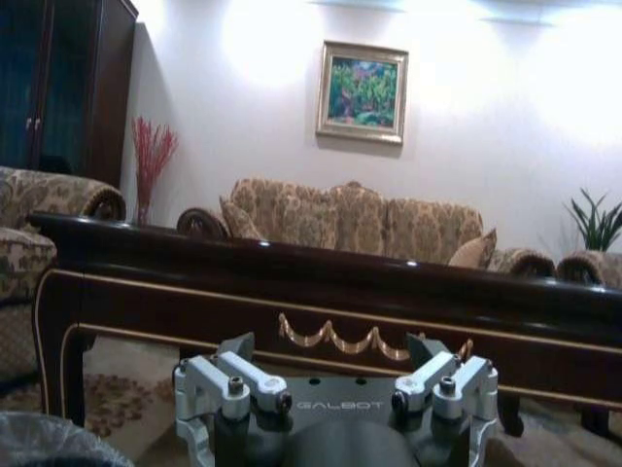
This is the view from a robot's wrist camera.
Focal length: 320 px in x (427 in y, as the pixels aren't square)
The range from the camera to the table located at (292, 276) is 2.4 ft.
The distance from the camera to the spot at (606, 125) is 8.8 ft.
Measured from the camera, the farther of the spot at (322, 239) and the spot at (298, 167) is the spot at (298, 167).
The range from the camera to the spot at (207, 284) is 2.5 ft.
